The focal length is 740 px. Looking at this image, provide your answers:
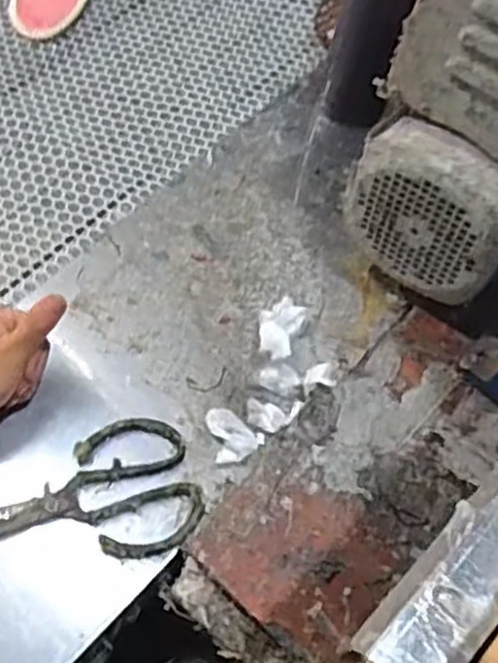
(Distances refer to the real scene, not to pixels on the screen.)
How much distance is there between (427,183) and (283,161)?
0.22m

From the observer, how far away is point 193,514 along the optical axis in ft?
1.82

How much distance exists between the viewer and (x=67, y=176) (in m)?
0.74

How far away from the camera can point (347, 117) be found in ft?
2.51

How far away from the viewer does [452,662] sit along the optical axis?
0.28 meters

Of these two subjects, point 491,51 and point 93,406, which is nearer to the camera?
point 491,51

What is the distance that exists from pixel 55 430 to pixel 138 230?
0.21 metres

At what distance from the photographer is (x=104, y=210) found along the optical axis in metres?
0.73

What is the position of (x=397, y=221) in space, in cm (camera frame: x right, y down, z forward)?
(11.5, -8.6, 60.2)

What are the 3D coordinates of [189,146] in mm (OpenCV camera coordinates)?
(-64, -197, 784)

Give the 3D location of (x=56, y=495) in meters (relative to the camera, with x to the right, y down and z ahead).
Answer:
(-0.148, 0.126, 0.554)

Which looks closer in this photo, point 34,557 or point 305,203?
point 34,557

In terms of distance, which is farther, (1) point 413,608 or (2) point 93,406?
(2) point 93,406

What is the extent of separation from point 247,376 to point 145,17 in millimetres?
494

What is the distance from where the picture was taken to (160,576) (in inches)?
21.32

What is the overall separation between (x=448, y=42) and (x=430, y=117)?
0.07m

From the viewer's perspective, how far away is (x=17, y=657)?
498mm

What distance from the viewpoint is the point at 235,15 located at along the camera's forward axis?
895 mm

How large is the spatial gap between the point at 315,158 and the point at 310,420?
0.29 meters

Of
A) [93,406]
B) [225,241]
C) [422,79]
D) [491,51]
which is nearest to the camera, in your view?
[491,51]

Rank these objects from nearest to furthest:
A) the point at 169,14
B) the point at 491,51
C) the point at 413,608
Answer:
the point at 413,608 < the point at 491,51 < the point at 169,14

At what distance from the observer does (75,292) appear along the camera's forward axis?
25.32 inches

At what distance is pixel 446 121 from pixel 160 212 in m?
0.27
